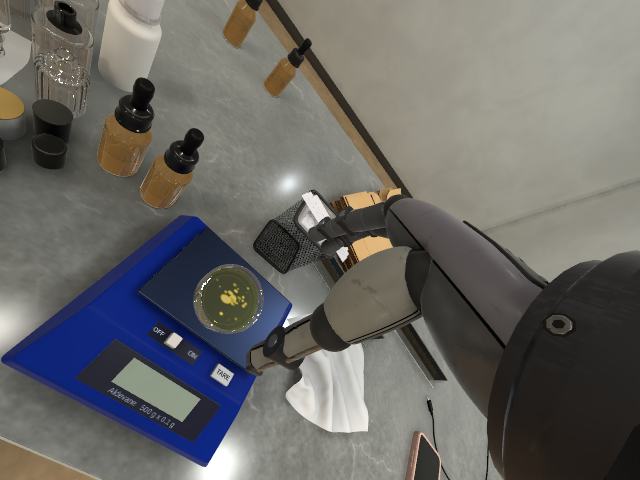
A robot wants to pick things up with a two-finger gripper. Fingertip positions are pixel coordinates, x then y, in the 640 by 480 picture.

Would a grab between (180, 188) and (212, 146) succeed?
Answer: Yes

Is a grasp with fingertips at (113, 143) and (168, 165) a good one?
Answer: No

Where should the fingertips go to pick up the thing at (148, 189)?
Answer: [[139, 131], [218, 179]]

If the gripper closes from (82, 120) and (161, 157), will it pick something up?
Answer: No

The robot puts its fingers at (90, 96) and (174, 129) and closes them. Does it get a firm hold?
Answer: Yes

